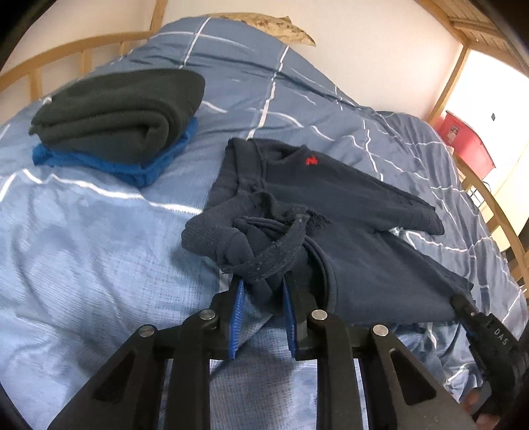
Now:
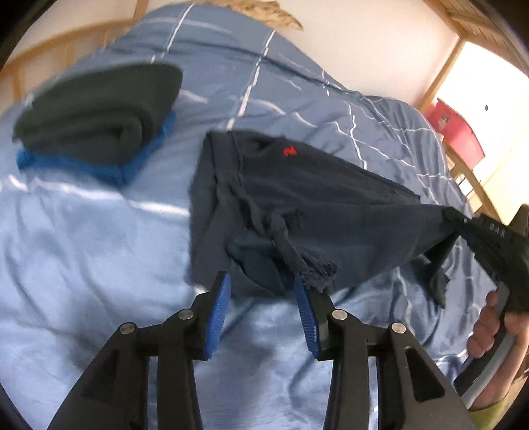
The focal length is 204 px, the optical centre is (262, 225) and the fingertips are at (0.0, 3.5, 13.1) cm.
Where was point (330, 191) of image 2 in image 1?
[351, 200]
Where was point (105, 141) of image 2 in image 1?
[129, 138]
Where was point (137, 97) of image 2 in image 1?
[163, 96]
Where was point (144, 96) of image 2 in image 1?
[171, 96]
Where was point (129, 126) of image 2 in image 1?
[156, 124]
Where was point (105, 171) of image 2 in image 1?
[127, 170]
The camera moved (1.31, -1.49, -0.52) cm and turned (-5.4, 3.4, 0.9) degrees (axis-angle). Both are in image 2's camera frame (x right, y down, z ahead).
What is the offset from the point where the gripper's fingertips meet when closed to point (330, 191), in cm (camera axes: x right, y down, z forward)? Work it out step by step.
Match in image 1: (351, 200)
Lens distortion: too large to triangulate
Estimated depth ≈ 27.3 cm
Right of the camera ≈ 9.6 cm
Down from the camera ≈ -4.8 cm
Offset = (right, down, depth) − fingertips = (9.6, -4.8, 27.3) − (0.0, 3.5, 13.1) = (9.6, -8.3, 14.2) cm
Between the fingers? no
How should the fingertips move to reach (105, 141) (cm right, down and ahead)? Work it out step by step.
Match in image 1: (129, 138)
Lens distortion: too large to triangulate
Estimated depth ≈ 13.9 cm
Right of the camera ≈ -14.9 cm
Down from the camera ≈ -8.0 cm
Offset = (right, down, depth) − fingertips = (-14.9, -8.0, 13.9) − (0.0, 3.5, 13.1) = (-14.9, -11.5, 0.8) cm
Between the fingers? no
